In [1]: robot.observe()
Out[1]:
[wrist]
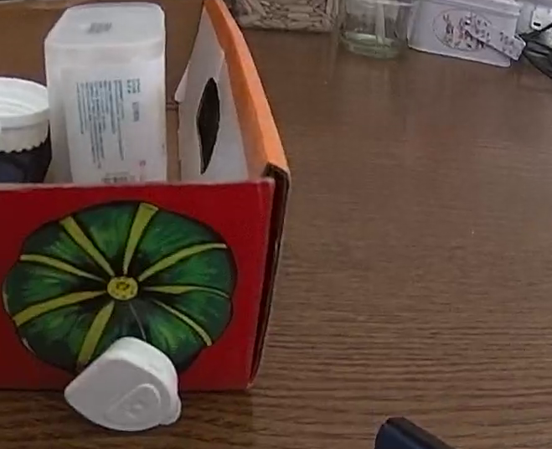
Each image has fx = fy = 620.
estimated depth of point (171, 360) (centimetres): 16.2
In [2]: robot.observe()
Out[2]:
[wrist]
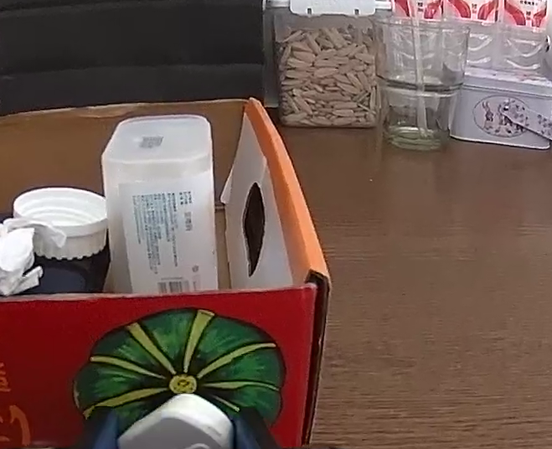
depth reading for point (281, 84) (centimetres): 56.8
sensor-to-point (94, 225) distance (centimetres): 23.3
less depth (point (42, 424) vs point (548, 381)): point (42, 424)
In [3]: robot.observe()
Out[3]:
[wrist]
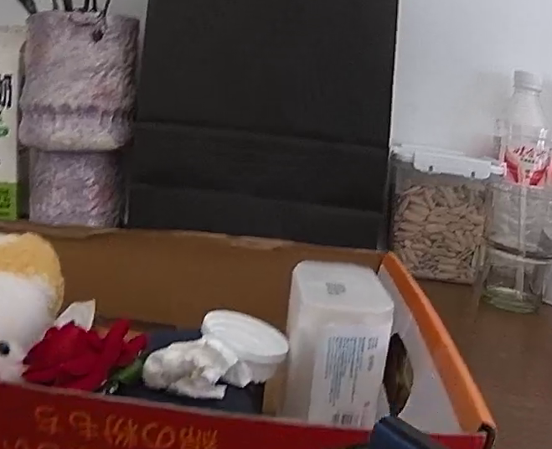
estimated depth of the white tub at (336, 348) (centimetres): 25.0
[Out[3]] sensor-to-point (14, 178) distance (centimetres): 65.8
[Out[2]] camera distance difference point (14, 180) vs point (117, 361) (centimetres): 20.2
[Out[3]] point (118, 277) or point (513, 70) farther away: point (513, 70)
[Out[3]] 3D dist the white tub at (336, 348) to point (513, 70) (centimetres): 53.0
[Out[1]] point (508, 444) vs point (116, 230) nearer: point (116, 230)
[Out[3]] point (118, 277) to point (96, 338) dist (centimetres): 15.9
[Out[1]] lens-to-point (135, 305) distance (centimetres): 15.1
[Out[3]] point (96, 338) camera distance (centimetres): 24.5
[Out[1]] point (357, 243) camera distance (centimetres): 25.6
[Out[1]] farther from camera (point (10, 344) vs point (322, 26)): point (322, 26)
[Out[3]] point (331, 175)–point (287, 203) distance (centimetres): 5.1
